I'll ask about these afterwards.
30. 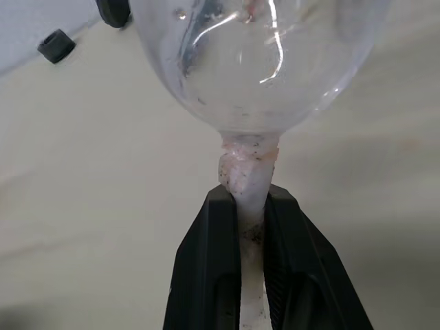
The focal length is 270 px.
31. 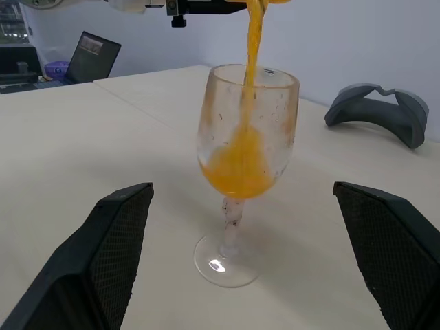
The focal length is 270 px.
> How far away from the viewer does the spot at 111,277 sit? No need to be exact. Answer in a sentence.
Along the camera's viewing axis, the spot at 111,277 is 7 cm out.
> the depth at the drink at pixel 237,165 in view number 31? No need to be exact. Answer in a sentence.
The estimated depth of the drink at pixel 237,165 in view number 31 from the camera is 18 cm.
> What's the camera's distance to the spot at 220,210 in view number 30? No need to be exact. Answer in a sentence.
The scene depth at the spot at 220,210 in view number 30 is 7 cm.
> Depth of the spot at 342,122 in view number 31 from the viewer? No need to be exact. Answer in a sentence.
The spot at 342,122 in view number 31 has a depth from the camera of 54 cm.
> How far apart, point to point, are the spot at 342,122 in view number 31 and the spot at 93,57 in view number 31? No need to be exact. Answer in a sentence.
Measured in 3D, the distance from the spot at 342,122 in view number 31 to the spot at 93,57 in view number 31 is 92 cm.
